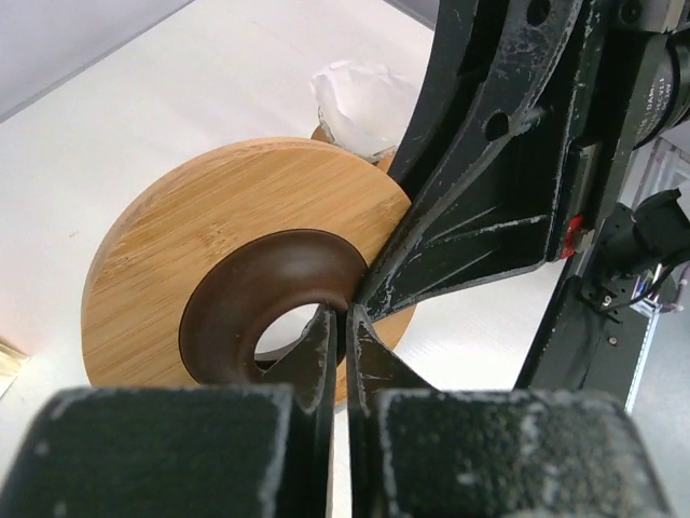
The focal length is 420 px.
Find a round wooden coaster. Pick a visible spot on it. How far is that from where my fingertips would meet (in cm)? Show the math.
Where the fingertips would meet: pixel (343, 312), depth: about 14.9 cm
Round wooden coaster: pixel (245, 191), depth: about 12.3 cm
Forward = object depth - fingertip depth = 12.3 - 14.9 = -2.6 cm
Right of the fingertips: about -2.8 cm
Down from the fingertips: about -3.8 cm
Distance = sqrt(forward^2 + right^2 + down^2) = sqrt((-2.6)^2 + (-2.8)^2 + (-3.8)^2) = 5.4 cm
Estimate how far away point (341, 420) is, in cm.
9.6
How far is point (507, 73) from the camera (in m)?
0.129
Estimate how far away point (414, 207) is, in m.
0.149
